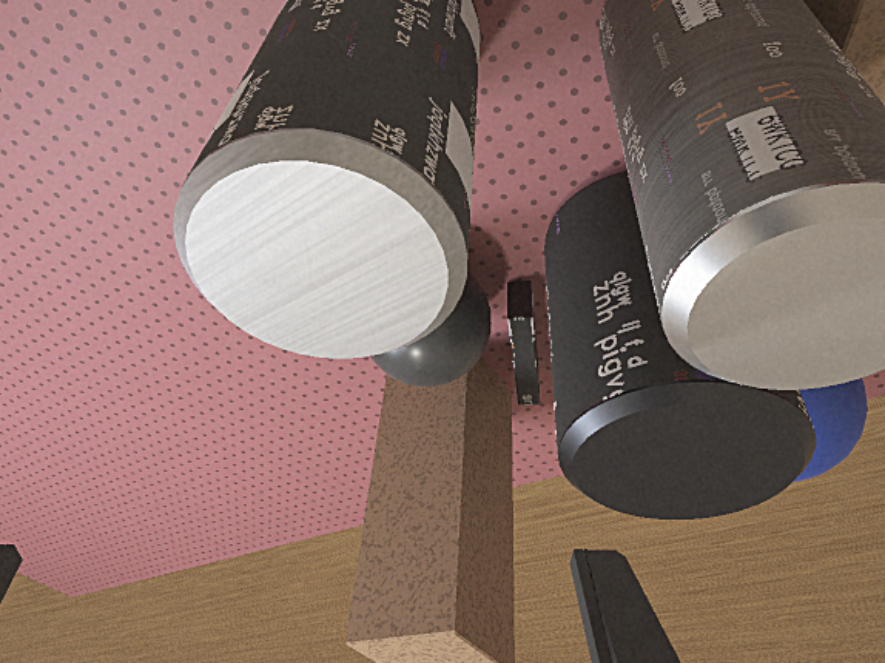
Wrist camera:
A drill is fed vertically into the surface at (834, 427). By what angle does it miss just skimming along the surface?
52 deg
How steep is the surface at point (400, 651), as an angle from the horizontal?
0 deg
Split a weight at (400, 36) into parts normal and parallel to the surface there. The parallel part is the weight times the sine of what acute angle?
90 deg
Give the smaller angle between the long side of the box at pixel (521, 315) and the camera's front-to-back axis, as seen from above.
12 deg
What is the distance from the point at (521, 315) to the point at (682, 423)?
4.3 in
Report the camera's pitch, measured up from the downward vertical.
48 deg
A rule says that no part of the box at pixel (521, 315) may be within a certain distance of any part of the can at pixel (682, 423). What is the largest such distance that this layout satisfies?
0.4 in
